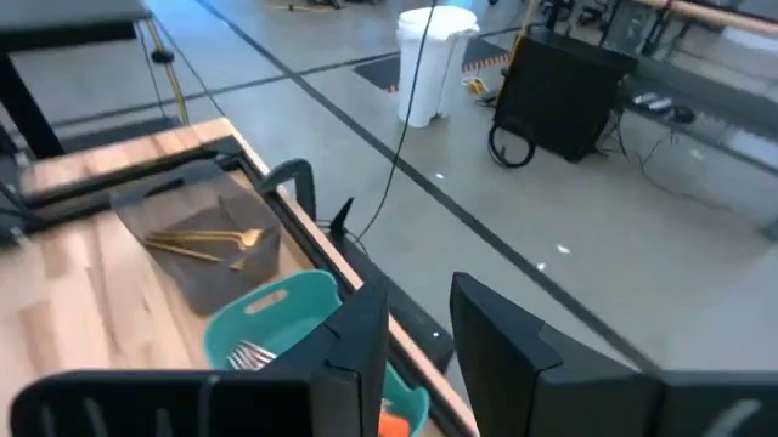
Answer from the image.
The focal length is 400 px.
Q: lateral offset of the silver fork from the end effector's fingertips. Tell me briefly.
Probably 15.8 centimetres to the left.
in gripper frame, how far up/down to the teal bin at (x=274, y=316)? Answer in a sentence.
It's 20.1 centimetres down in the gripper's frame.
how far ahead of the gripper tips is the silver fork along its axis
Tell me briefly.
Estimated 24.8 centimetres.
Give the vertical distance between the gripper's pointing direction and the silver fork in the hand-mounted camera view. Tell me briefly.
23.2 centimetres down relative to the gripper axis.
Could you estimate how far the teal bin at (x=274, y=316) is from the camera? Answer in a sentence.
That's 44.3 centimetres.
